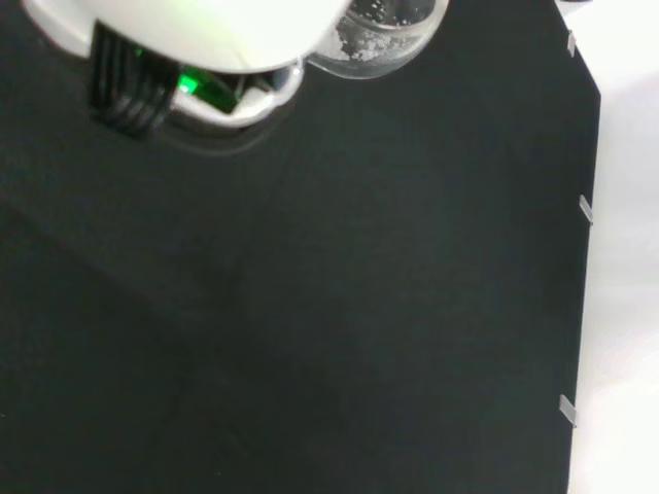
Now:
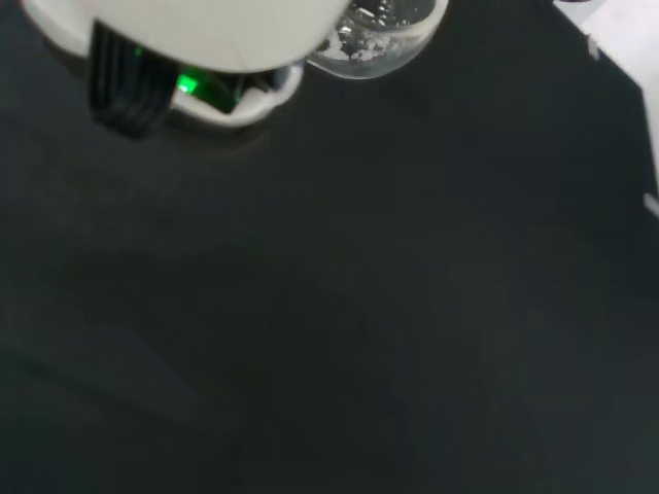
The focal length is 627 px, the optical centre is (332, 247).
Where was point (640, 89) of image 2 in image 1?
[599, 95]
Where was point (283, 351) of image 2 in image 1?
[259, 260]
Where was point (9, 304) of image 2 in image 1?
[7, 143]
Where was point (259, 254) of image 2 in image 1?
[254, 159]
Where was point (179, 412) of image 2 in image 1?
[156, 295]
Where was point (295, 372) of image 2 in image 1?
[266, 282]
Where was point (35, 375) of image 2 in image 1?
[23, 224]
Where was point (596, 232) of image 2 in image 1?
[537, 217]
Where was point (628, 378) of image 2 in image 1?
[534, 354]
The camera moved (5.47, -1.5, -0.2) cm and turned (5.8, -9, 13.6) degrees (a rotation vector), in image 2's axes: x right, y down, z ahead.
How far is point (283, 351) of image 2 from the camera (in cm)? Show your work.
Same point in image 1: (259, 260)
Lens distortion: small
With the camera's turn undone = (259, 260) rotated by (-5.8, 9, -13.6) degrees = (369, 328)
Disparity in x = 369 - 283 = 86 px
Pixels from centre = 369 - 332 = 37 px
Depth = (focal length · move right - pixels from centre · move ahead) / disparity = (627 · 5.47 - 37 · (-0.2)) / 86 = (3429.69 - (-7.4)) / 86 = 3437.09 / 86 = 40.0 cm
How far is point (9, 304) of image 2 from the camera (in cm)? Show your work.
Same point in image 1: (7, 143)
Lens distortion: small
With the camera's turn undone = (7, 143) rotated by (-5.8, 9, -13.6) degrees = (117, 274)
Disparity in x = 117 - 9 = 108 px
Pixels from centre = 117 - 332 = -215 px
Depth = (focal length · move right - pixels from centre · move ahead) / disparity = (627 · 5.47 - (-215) · (-0.2)) / 108 = (3429.69 - 43) / 108 = 3386.69 / 108 = 31.4 cm
